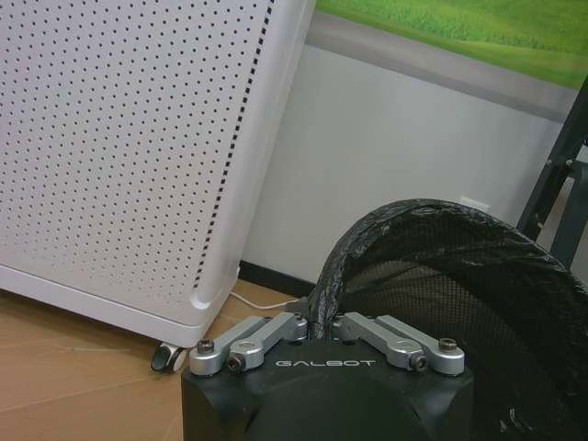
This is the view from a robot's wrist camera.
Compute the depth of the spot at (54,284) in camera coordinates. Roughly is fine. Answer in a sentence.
From the lens, the spot at (54,284) is about 61 centimeters away.

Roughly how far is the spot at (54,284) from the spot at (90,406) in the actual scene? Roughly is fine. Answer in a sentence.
The Euclidean distance from the spot at (54,284) to the spot at (90,406) measures 22 centimeters.

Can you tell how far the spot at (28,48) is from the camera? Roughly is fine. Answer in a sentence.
In this image, the depth of the spot at (28,48) is roughly 53 centimeters.

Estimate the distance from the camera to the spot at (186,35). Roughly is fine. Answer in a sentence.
The depth of the spot at (186,35) is 51 centimeters.

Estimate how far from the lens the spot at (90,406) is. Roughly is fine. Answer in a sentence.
The distance between the camera and the spot at (90,406) comes out to 52 centimeters.

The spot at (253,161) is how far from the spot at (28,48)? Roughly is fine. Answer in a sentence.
From the spot at (28,48) to the spot at (253,161) it is 37 centimeters.

